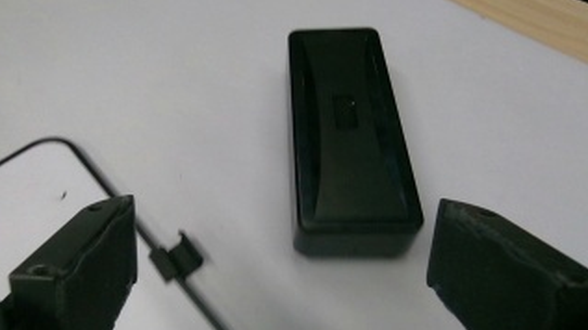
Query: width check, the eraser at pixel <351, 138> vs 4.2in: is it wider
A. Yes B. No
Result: B.
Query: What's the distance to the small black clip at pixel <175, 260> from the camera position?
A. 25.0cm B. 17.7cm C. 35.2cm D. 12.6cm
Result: B.
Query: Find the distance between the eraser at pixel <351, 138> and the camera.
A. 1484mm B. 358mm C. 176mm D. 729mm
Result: C.
